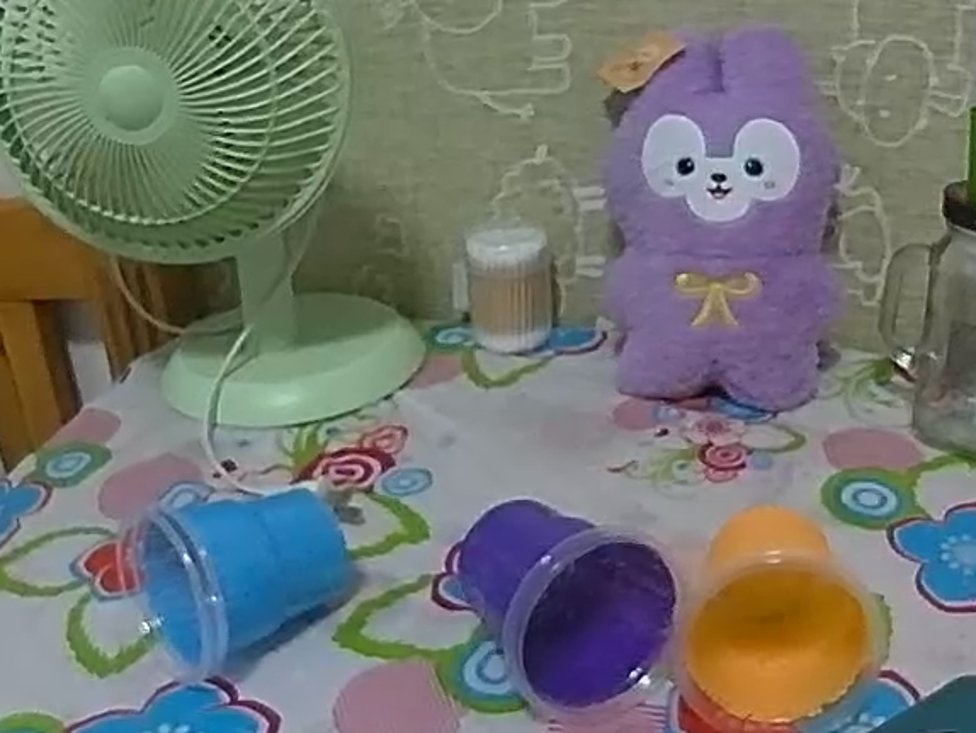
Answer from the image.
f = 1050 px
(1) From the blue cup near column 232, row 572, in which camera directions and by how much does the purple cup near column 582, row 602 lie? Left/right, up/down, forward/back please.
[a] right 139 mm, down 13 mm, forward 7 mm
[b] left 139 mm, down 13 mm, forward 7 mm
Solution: [a] right 139 mm, down 13 mm, forward 7 mm
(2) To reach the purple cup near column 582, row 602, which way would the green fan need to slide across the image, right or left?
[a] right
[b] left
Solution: [a] right
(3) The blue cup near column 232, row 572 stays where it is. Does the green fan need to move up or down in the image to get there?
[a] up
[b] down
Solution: [b] down
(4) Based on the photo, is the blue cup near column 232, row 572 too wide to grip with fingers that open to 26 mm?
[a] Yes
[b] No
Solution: [a] Yes
